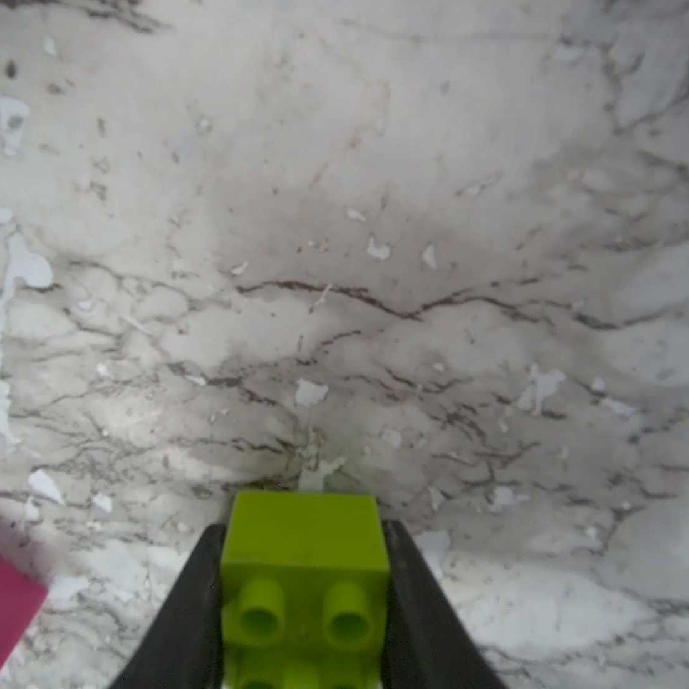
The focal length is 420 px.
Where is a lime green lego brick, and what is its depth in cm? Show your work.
Location: (304, 549)
Edge pixels: (223, 590), (387, 590)
Apparent size = 387 − 223 = 164 px
Actual size ≈ 2.9 cm
Depth = focal length × actual size ÷ apparent size = 420 × 2.9 ÷ 164 = 7.4 cm
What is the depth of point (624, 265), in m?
0.082
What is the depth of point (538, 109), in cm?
7.5
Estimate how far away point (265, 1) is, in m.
0.072
